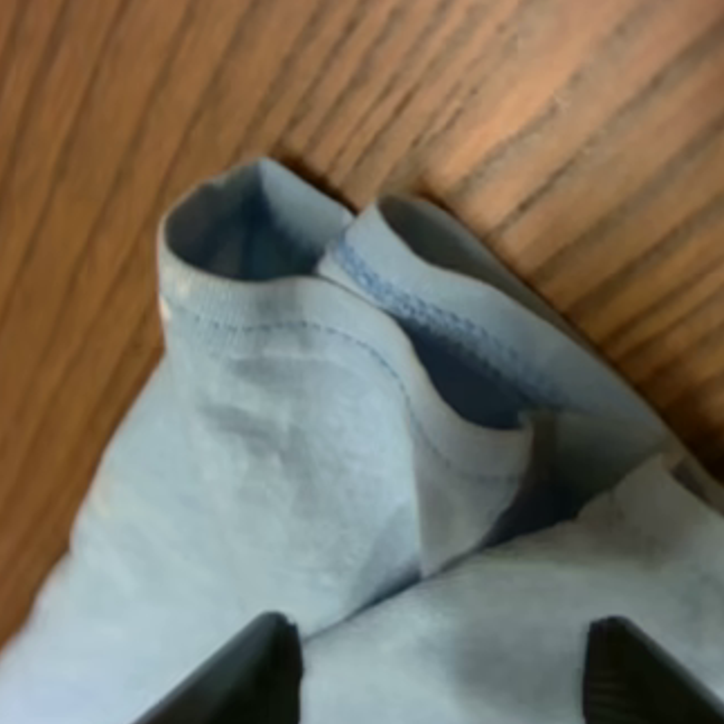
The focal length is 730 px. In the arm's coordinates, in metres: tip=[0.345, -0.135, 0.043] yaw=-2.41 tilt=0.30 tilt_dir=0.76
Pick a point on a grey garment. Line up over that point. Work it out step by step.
Grey garment: pixel (379, 422)
Where the gripper would land: (495, 521)
Error right in the picture ≈ -0.022 m
Error up in the picture ≈ 0.013 m
Picture right, in the arm's axes = (cos(yaw), sin(yaw)) = (cos(-2.41), sin(-2.41)) = (-0.744, -0.668)
Picture up, in the arm's axes = (-sin(yaw), cos(yaw)) = (0.668, -0.744)
Move = error right · picture right + error up · picture up = -0.022 · (-0.744, -0.668) + 0.013 · (0.668, -0.744) = (0.025, 0.005) m
New position = tip + move = (0.345, -0.135) + (0.025, 0.005) = (0.370, -0.130) m
Length of the move = √(0.025² + 0.005²) = 0.025 m
Lined up before the move (within 0.02 m)? 0.025 ≥ 0.02, so no
